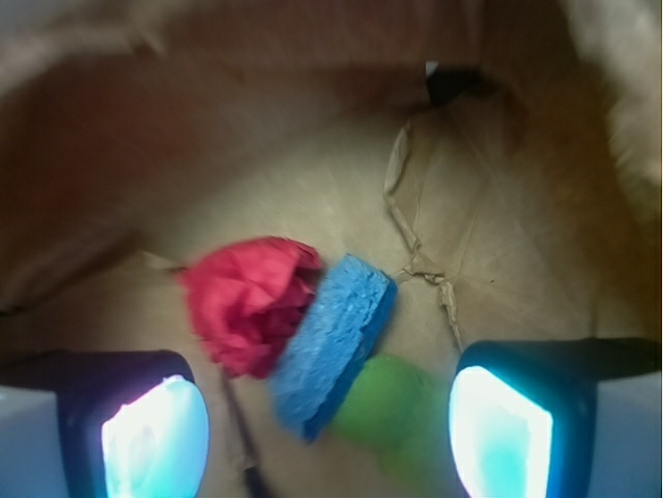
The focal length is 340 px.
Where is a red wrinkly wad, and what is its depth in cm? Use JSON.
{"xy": [250, 298], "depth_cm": 11.8}
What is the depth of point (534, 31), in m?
0.080
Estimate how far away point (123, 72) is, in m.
0.106
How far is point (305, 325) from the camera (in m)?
0.132
